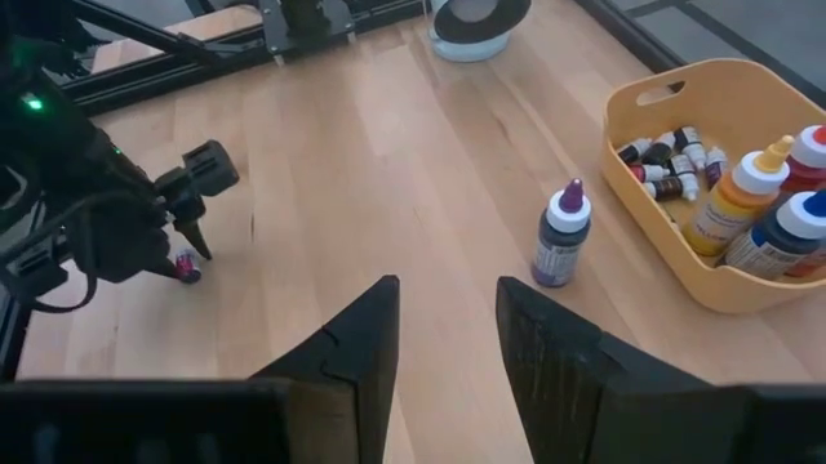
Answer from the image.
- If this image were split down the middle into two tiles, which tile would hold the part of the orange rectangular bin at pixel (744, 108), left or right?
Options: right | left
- right
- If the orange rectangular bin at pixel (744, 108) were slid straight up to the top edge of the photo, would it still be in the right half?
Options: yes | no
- yes
